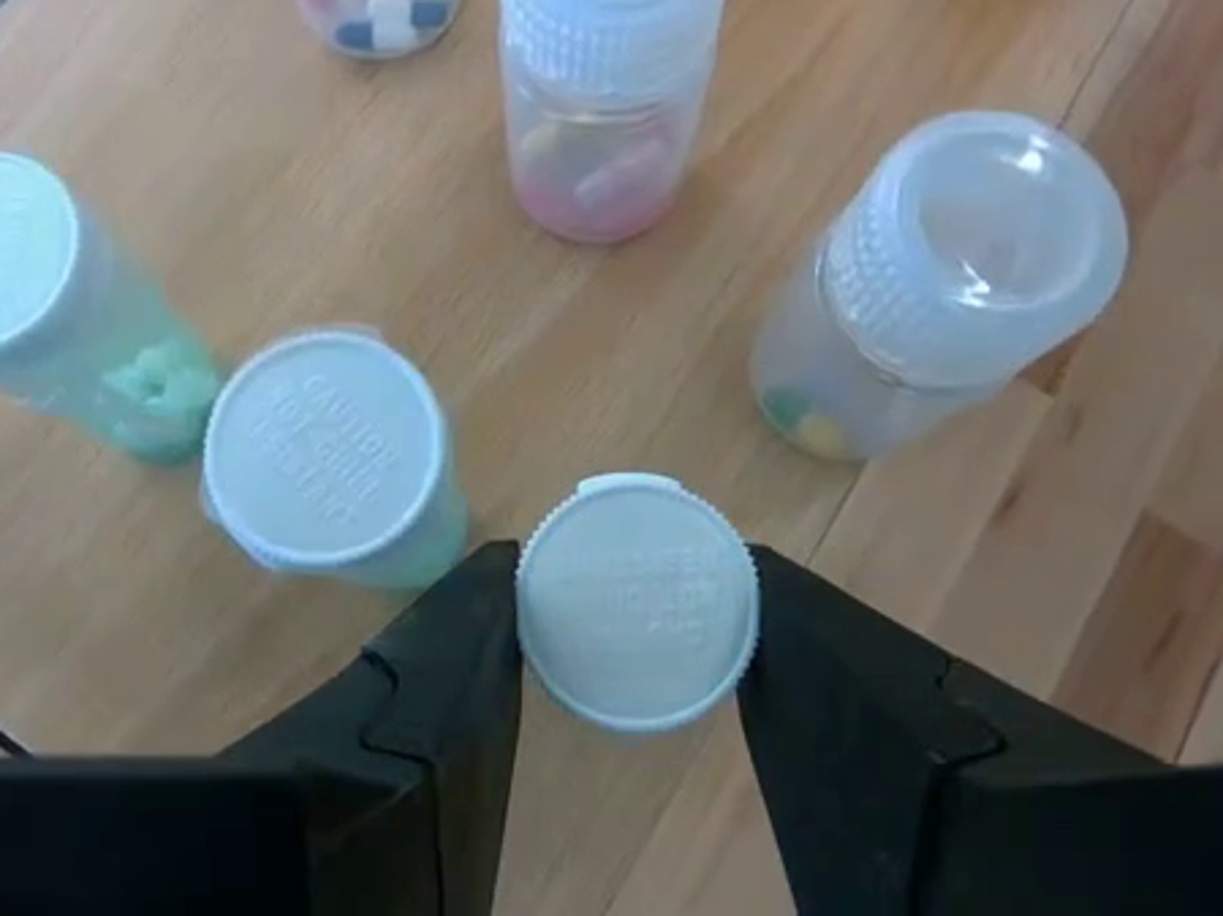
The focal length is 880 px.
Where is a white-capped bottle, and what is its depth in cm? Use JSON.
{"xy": [612, 4], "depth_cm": 11.3}
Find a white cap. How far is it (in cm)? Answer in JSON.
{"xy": [637, 564], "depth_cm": 9.2}
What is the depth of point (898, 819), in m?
0.065
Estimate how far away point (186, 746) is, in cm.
14.6
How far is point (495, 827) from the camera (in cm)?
8.6
